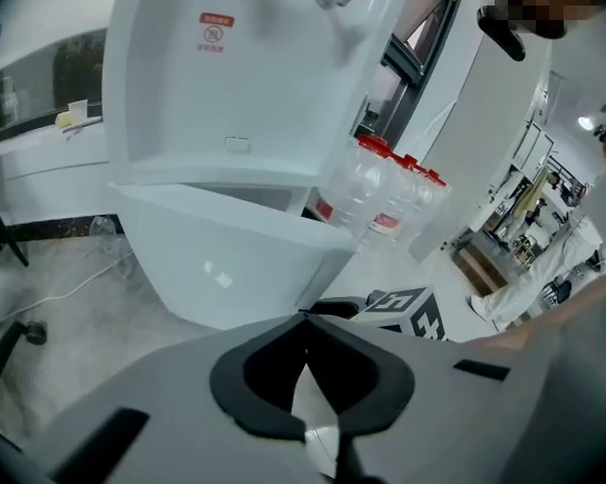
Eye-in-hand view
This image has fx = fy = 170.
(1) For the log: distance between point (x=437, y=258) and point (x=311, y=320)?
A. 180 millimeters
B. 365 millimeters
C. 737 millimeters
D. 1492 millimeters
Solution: D. 1492 millimeters
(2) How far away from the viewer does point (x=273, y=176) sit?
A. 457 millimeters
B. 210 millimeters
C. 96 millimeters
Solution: B. 210 millimeters
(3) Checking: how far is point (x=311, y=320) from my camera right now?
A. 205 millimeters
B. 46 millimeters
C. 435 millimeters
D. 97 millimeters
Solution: D. 97 millimeters
